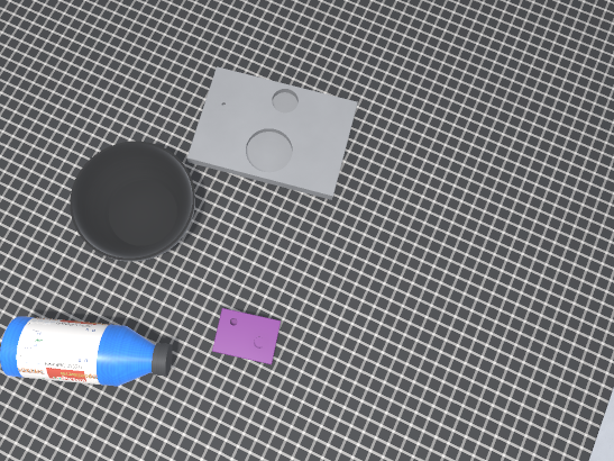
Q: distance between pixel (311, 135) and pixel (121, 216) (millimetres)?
219
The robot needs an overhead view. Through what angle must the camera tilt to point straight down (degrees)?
16
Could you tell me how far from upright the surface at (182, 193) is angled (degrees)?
38
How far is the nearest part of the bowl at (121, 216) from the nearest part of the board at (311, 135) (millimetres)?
23
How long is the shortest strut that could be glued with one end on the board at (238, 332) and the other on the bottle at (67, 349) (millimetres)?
38
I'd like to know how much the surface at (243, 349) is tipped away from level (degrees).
0
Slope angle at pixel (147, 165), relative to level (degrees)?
53
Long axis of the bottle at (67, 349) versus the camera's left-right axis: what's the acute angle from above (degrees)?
4
